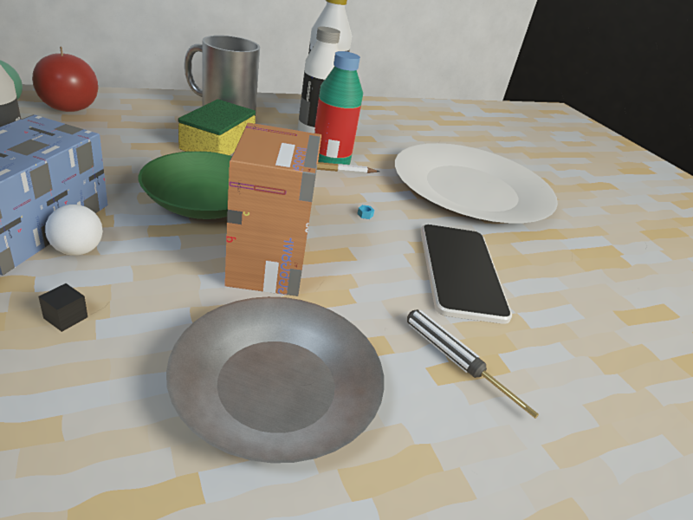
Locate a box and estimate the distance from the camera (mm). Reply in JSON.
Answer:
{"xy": [269, 208], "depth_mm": 401}

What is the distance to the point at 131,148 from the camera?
24.39 inches

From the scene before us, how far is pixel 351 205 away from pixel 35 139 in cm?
31.3

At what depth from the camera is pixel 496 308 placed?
472 mm

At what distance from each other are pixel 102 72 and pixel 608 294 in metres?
0.882

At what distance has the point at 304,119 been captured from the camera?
726mm

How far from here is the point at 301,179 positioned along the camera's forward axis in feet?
1.267

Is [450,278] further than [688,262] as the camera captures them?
No

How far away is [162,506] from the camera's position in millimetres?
289

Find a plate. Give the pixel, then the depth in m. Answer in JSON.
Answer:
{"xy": [476, 183], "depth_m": 0.692}

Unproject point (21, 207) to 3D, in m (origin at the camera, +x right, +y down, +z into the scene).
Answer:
(-0.255, -0.041, 0.409)

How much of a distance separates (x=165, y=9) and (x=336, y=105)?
0.483m

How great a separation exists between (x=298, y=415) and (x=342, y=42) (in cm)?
56.1

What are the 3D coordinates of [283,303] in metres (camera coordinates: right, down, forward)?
(-0.050, 0.035, 0.412)

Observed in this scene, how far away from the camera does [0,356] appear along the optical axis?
13.83 inches

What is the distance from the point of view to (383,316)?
17.69 inches

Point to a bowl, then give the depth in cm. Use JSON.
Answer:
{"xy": [189, 183], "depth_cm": 56.7}

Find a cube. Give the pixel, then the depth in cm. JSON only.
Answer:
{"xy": [63, 307], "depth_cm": 36.9}

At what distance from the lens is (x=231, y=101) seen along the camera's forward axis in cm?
68.9

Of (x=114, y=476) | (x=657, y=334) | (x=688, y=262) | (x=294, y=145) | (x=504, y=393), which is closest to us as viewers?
(x=114, y=476)

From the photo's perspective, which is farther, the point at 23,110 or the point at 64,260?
the point at 23,110
